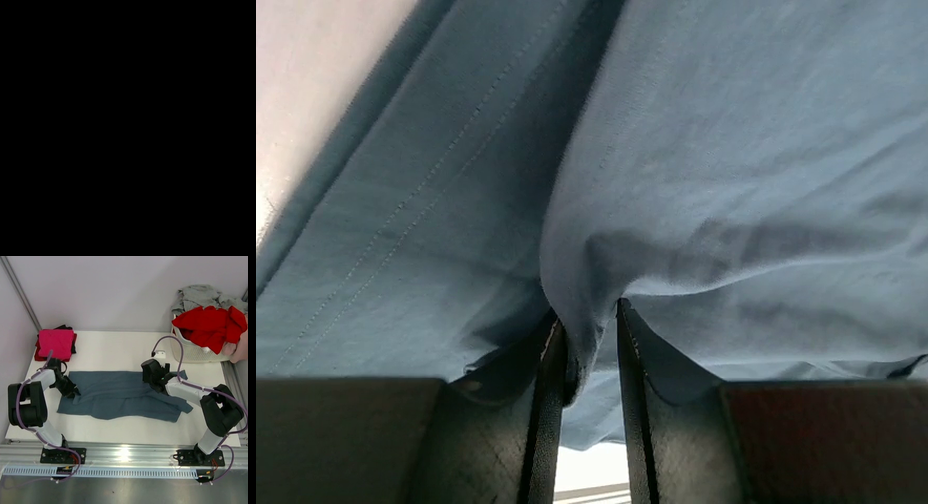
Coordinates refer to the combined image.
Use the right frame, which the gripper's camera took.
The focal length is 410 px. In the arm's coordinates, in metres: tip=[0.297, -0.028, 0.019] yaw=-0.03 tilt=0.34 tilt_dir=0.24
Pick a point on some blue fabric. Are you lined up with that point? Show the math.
Blue fabric: at (729, 158)
Going straight down, the gripper lands at: (590, 304)
Error right in the image ≈ 0.049 m
Error up in the image ≈ 0.048 m
Image right, in the arm's axes = (cos(yaw), sin(yaw)) = (cos(-0.03), sin(-0.03)) = (1.000, -0.030)
Image up, in the arm's axes = (-sin(yaw), cos(yaw)) = (0.030, 1.000)
Move = error right · image right + error up · image up = 0.049 · (1.000, -0.030) + 0.048 · (0.030, 1.000) = (0.050, 0.047) m
Target = tip + move = (0.297, -0.028) + (0.050, 0.047) = (0.347, 0.019) m
Length of the move = √(0.050² + 0.047²) = 0.069 m
Lined up (within 0.02 m)? 0.069 ≥ 0.02, so no
